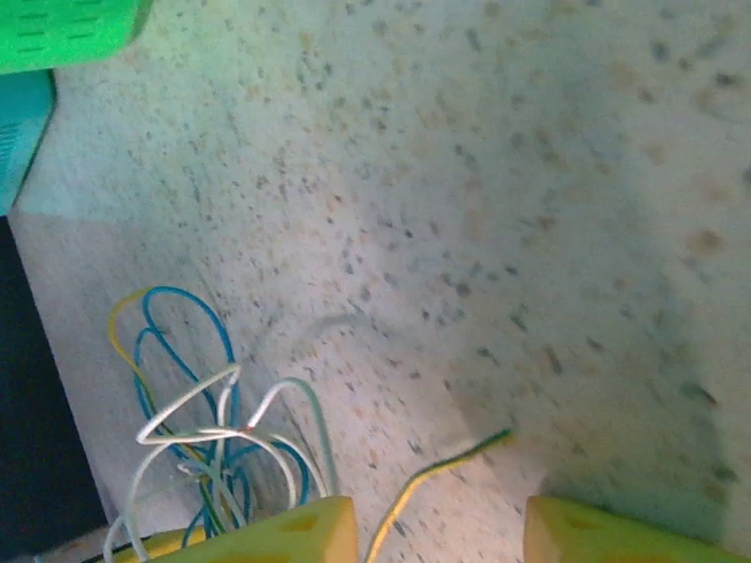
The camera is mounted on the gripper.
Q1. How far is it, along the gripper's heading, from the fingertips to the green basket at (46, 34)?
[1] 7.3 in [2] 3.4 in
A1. [2]

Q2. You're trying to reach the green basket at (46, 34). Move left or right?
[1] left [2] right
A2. [1]

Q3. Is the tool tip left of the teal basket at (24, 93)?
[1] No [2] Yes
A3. [1]

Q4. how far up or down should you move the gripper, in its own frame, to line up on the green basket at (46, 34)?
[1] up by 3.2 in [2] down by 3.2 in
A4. [1]

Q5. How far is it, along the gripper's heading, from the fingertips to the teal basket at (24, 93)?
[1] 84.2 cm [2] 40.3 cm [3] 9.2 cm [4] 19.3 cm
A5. [4]

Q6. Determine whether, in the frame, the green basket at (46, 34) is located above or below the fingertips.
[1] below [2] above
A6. [2]

